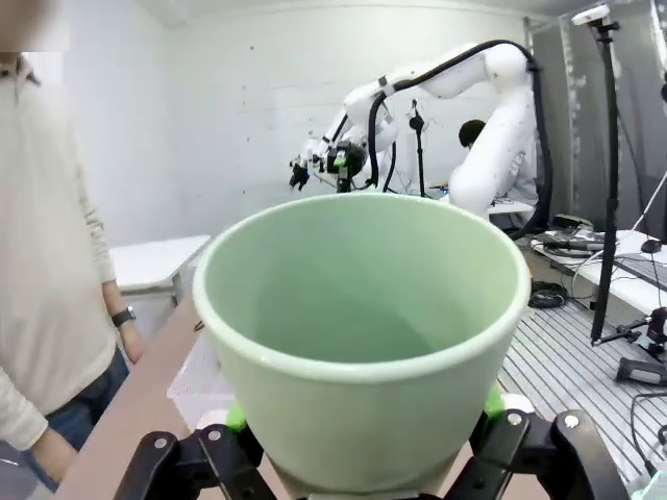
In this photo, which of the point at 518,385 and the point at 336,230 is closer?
the point at 336,230

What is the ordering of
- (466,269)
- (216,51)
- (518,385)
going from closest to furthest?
(466,269)
(518,385)
(216,51)

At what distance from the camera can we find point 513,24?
3341mm

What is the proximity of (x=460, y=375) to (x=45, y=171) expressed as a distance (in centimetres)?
67.8

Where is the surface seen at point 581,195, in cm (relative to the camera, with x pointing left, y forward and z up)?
(-243.4, 315.2, 60.0)

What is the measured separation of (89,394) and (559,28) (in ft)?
15.057

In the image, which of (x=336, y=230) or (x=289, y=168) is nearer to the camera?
(x=336, y=230)

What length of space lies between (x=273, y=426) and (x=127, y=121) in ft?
10.212

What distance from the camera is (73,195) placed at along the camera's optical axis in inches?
22.60

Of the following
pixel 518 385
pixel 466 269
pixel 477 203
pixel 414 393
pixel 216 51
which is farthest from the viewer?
pixel 216 51

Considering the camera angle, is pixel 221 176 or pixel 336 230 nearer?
pixel 336 230

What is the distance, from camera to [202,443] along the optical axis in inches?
3.65

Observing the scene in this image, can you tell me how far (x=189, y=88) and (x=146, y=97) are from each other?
42.8cm

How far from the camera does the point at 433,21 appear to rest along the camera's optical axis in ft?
10.486

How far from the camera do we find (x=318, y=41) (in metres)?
3.075

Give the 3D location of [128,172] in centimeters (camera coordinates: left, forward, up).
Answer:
(159.0, 256.9, 64.5)

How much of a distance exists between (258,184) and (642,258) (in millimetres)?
3110

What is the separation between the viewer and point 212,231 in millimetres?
3491

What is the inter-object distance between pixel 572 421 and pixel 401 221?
8.2 centimetres

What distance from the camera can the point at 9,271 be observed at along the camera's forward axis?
1.340ft

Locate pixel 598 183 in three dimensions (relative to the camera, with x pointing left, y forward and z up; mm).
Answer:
(-2492, 2912, 682)

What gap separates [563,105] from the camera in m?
3.174

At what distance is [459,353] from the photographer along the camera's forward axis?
0.061 meters
